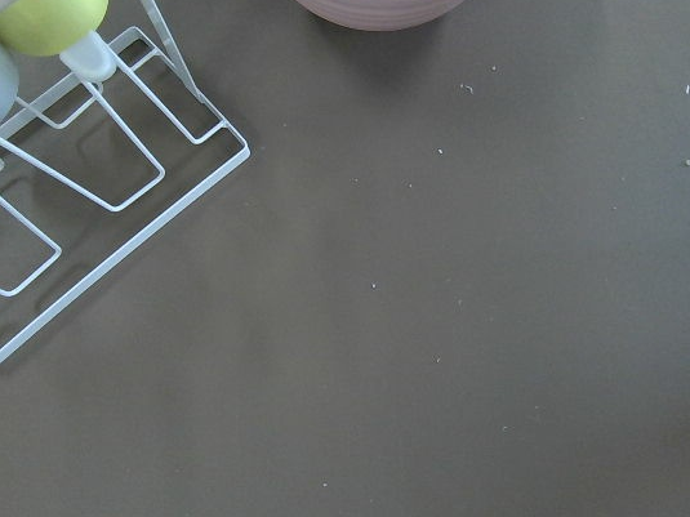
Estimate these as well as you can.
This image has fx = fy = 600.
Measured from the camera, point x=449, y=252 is 41.8 centimeters away.
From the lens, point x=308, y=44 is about 45.3 centimeters away.
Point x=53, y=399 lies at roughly 39.4 centimeters from the camera.
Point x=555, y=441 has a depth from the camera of 39.0 centimeters.
